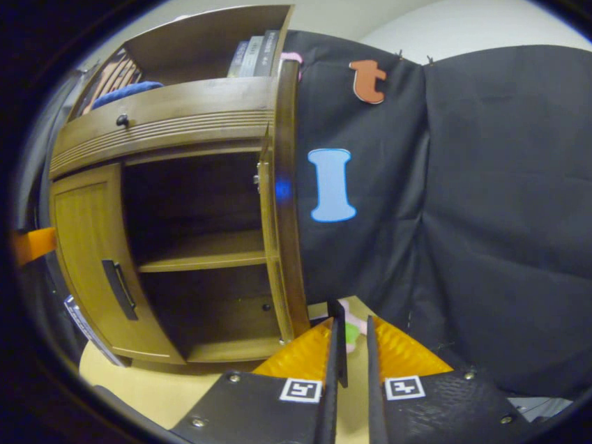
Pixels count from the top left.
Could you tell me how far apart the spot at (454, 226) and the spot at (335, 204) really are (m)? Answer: ~0.502 metres
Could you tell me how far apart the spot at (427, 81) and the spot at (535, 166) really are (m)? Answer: ~0.760 metres
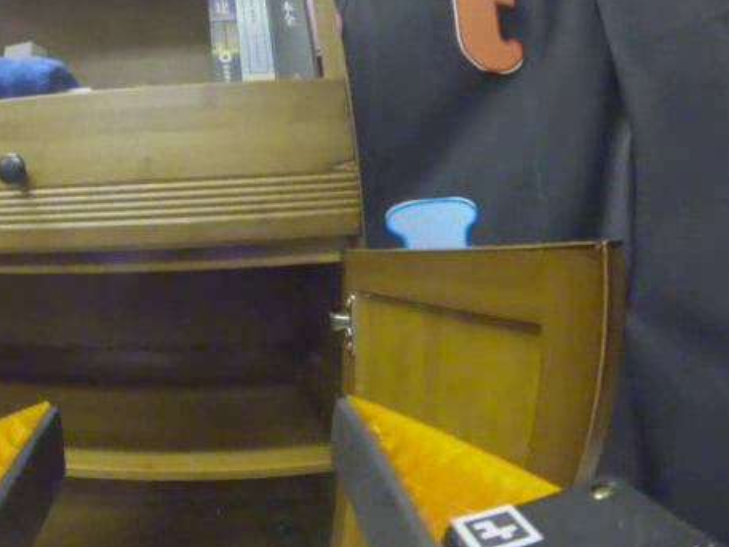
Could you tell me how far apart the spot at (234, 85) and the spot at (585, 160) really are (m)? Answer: ~0.821 metres
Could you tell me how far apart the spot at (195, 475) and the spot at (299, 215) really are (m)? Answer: ~0.284 metres
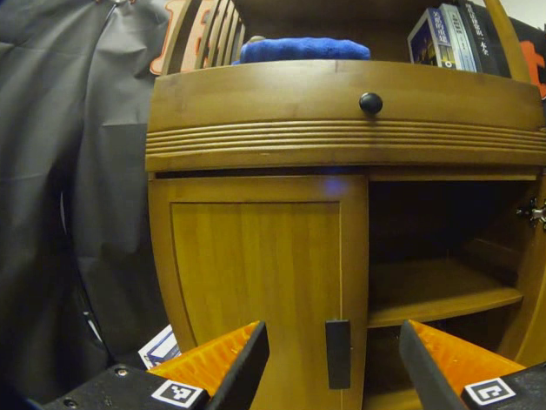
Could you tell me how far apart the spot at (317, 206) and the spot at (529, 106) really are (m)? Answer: ~0.339 metres
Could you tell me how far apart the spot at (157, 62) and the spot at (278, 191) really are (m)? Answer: ~0.700 metres
